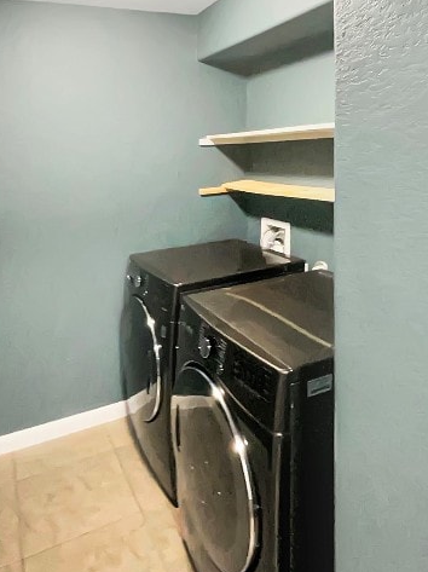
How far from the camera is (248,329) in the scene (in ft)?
4.26

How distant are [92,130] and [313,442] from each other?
1896 millimetres

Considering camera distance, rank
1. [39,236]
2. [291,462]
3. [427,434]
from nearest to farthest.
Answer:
1. [427,434]
2. [291,462]
3. [39,236]

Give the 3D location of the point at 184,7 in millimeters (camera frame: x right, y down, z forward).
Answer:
(-158, -1495, 2172)

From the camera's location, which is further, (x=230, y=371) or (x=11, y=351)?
(x=11, y=351)

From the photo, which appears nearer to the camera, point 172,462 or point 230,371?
point 230,371

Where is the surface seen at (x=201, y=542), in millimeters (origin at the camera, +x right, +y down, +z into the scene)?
(-39, 845, 1552)

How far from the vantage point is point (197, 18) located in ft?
7.60

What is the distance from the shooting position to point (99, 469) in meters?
2.30

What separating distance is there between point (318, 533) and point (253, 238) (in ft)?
5.92

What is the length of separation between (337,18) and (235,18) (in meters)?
1.40

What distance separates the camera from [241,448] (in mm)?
1192

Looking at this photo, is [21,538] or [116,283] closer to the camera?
[21,538]

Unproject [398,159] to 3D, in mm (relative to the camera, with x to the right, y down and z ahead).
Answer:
(305, -211, 686)

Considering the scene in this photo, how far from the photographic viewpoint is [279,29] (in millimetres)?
1766

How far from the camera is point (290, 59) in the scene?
213 cm

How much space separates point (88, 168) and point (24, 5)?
82cm

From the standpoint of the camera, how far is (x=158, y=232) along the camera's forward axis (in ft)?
8.32

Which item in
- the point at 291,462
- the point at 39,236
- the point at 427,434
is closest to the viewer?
the point at 427,434

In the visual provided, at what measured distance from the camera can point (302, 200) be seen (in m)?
2.20

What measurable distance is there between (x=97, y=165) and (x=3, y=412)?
140 centimetres

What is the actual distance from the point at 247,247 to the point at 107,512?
1.43 meters

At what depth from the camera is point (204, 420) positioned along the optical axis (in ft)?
4.59
